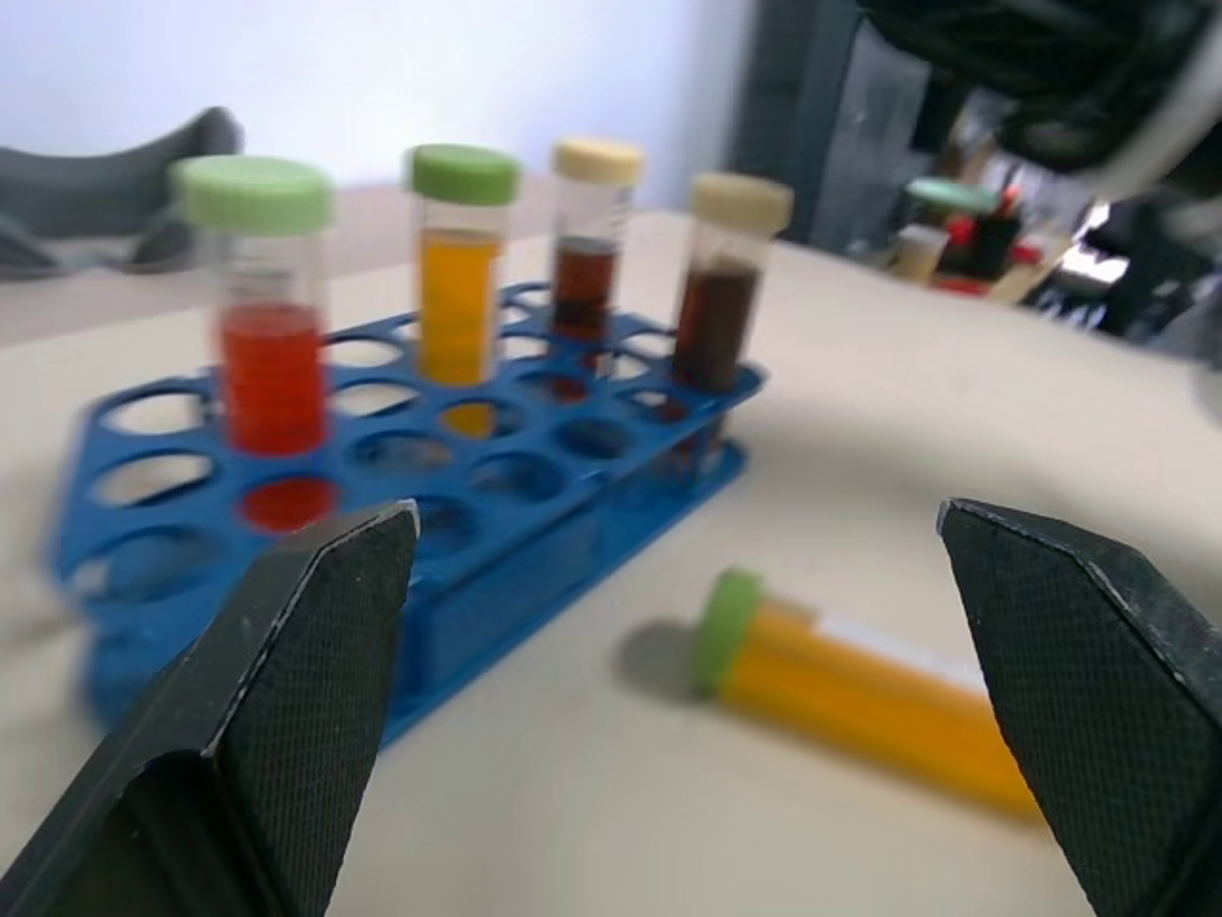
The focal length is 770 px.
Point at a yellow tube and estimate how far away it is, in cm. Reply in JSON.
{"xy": [799, 669], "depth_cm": 20.8}
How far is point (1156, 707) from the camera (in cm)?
6.3
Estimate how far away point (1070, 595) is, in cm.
7.5
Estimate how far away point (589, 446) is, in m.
0.265
